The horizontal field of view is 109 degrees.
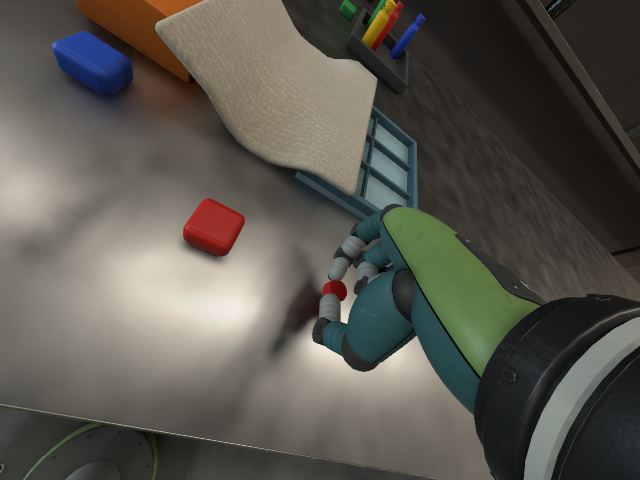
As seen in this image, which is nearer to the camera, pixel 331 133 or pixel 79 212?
pixel 79 212

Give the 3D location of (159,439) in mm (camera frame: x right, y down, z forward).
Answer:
(-590, 734, 839)

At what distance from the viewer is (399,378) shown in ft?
0.712

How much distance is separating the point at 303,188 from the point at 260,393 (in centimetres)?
18.6

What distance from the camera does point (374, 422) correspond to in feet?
0.615

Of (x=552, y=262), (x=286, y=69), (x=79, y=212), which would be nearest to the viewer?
(x=79, y=212)

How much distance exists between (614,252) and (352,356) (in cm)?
394.9

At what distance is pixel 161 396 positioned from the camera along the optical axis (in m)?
0.129

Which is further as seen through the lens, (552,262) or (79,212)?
(552,262)

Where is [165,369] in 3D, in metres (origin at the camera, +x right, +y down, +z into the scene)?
(-0.091, 0.076, 0.134)

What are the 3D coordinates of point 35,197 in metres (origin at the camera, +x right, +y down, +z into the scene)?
(-0.167, -0.025, 0.134)

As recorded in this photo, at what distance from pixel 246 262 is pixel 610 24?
226.7 centimetres

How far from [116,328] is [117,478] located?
0.983 m

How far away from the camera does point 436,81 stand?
2.379ft

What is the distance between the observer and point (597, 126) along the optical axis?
1.608 meters

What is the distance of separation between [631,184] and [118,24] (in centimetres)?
321.1

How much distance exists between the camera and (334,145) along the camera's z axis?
246mm

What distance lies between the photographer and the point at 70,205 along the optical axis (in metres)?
0.141

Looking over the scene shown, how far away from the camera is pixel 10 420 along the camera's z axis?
722 millimetres

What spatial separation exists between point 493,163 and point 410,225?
2.614 ft

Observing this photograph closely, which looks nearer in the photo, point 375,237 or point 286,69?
point 375,237

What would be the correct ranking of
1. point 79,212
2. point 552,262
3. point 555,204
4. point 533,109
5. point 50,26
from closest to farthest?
point 79,212 < point 50,26 < point 552,262 < point 555,204 < point 533,109

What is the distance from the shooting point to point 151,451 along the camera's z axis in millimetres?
756
